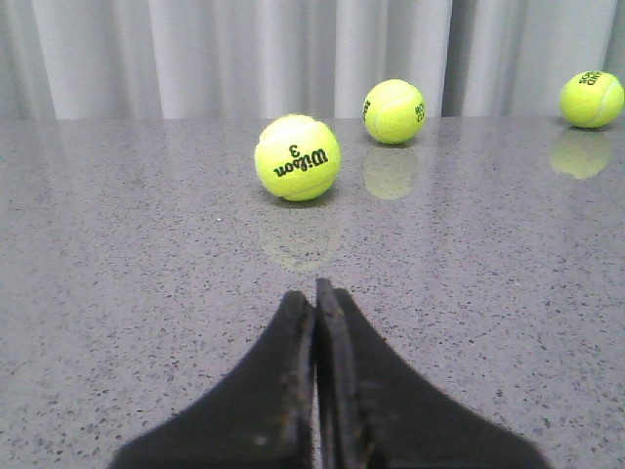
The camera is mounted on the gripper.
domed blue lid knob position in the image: domed blue lid knob not visible
Wilson ball position in the image: column 298, row 157
sensor-to-point at column 447, row 391 distance: 20.5 cm
